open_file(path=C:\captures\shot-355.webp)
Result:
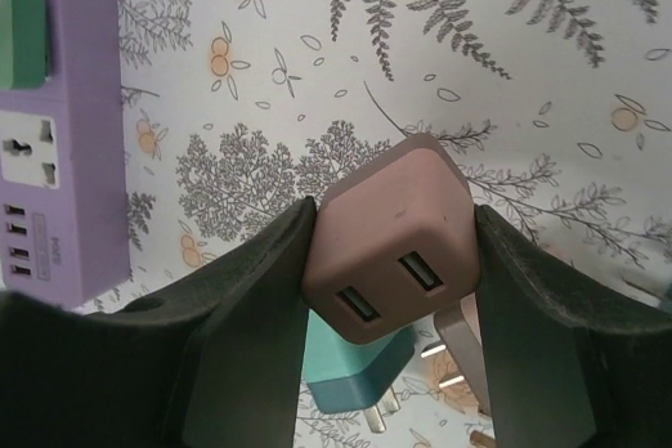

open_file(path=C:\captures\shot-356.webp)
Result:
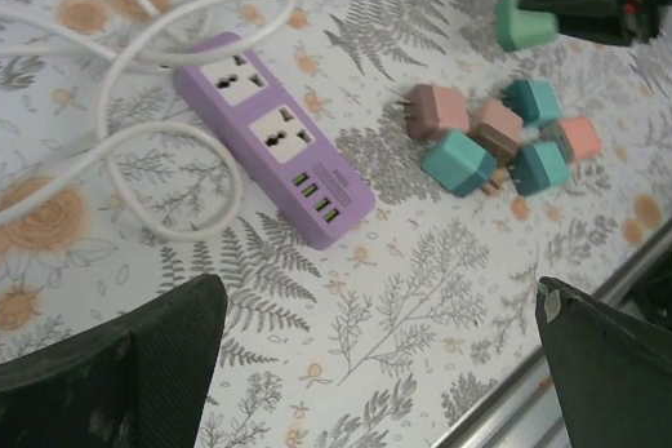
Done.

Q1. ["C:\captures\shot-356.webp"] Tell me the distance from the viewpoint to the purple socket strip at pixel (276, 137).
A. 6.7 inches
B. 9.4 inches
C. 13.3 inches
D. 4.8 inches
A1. C

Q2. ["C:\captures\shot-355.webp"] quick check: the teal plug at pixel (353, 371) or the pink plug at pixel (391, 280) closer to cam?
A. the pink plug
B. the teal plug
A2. A

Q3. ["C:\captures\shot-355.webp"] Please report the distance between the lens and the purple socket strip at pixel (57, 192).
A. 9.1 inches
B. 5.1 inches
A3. A

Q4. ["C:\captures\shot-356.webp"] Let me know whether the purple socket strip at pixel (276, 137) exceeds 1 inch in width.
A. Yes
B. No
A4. A

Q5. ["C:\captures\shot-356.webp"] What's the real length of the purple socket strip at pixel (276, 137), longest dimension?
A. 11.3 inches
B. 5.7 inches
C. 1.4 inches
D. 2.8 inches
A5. B

